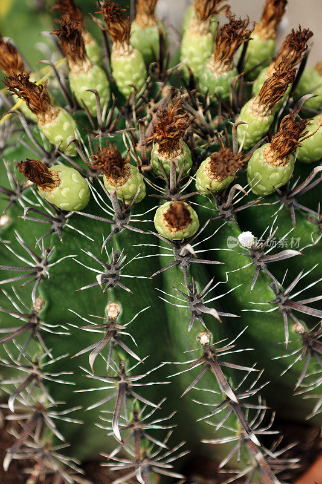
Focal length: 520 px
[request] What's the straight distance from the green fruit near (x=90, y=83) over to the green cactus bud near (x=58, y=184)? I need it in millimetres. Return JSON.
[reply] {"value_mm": 83}
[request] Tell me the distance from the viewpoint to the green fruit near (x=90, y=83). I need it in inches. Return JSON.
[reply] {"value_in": 13.7}
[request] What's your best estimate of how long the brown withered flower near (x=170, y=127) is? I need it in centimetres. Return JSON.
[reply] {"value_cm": 3.1}
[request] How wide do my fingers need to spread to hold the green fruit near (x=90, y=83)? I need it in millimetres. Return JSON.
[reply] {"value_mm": 24}
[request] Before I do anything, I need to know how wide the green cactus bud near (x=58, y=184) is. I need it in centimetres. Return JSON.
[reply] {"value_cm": 2.4}
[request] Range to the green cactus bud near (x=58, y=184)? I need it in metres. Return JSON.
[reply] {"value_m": 0.307}
